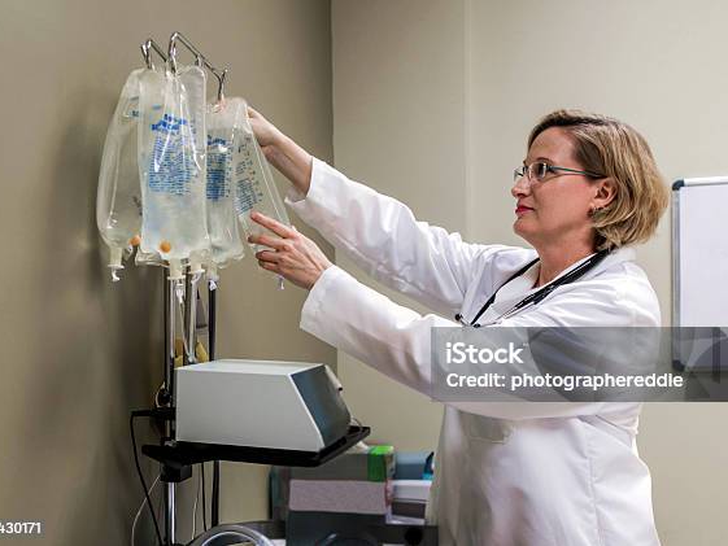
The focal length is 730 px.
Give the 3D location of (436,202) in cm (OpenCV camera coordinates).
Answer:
(25, -25, 255)

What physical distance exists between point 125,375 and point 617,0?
2028 mm

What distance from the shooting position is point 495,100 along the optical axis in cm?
258

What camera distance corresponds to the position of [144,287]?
4.65 ft

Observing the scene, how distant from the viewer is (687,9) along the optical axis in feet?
7.83

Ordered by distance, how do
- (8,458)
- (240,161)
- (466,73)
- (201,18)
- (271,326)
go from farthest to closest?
1. (466,73)
2. (271,326)
3. (201,18)
4. (240,161)
5. (8,458)

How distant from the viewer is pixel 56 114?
1.16 metres

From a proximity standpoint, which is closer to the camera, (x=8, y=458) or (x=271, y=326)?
(x=8, y=458)

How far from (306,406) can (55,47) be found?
69 centimetres

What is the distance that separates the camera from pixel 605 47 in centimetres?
246

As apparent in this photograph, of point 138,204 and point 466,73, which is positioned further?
point 466,73

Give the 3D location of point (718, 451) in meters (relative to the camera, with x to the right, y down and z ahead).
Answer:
(1.13, 0.57, 2.34)

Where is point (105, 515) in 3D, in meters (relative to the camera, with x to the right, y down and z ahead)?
(-0.46, 0.43, 1.30)

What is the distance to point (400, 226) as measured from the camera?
67.3 inches

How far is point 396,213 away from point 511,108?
1056mm

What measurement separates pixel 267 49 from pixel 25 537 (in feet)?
4.59

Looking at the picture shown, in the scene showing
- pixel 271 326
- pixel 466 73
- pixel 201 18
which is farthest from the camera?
pixel 466 73

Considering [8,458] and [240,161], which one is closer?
[8,458]

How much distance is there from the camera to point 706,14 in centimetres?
237

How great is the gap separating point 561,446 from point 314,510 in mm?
470

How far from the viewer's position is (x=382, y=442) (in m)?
2.61

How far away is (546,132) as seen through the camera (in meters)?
1.56

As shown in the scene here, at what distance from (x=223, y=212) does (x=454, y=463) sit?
0.70 m
